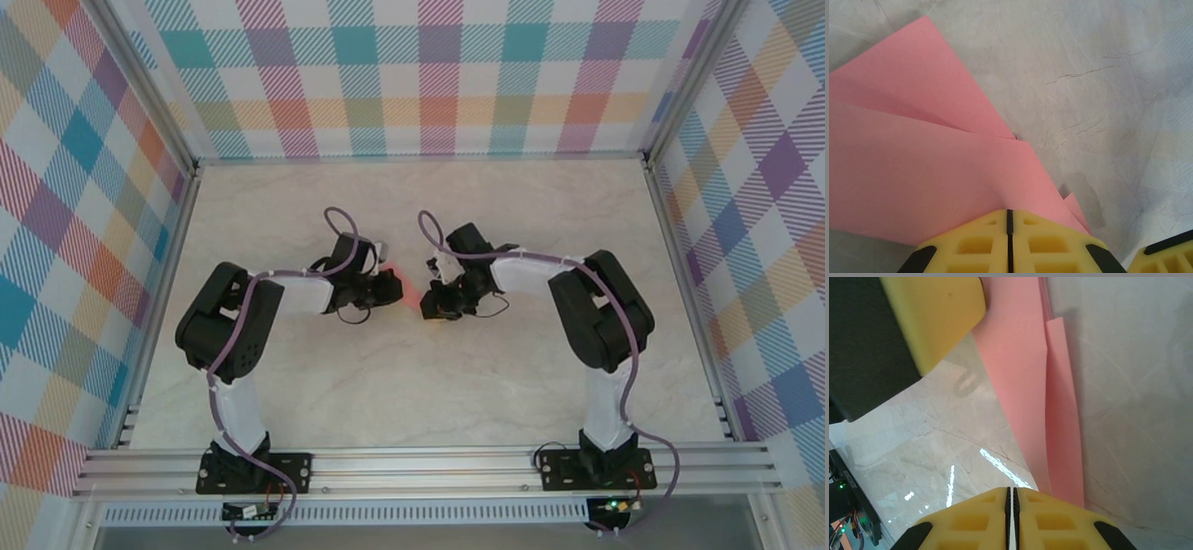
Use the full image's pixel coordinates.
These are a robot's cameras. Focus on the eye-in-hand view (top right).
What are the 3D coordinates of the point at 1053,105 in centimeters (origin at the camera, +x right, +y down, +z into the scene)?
(2.3, -1.6, 11.4)

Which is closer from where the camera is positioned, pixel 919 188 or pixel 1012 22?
pixel 919 188

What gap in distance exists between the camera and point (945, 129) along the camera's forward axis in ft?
0.261

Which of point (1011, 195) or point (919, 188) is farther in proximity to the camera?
point (1011, 195)

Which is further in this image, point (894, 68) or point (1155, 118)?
point (1155, 118)

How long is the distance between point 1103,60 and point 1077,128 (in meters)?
0.051

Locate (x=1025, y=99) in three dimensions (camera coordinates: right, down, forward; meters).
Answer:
(0.008, -0.017, 0.103)

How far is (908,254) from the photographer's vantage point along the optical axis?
7.3cm

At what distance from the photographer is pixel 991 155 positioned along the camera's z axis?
0.090 meters

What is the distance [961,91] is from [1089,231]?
10.8cm

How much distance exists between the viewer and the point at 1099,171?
0.449 feet

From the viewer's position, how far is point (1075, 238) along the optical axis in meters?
0.066

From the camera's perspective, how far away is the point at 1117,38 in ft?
0.492

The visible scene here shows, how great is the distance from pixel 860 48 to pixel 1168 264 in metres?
0.170

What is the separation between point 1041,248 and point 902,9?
9.0cm

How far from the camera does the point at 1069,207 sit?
119mm

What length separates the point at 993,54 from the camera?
0.093 m
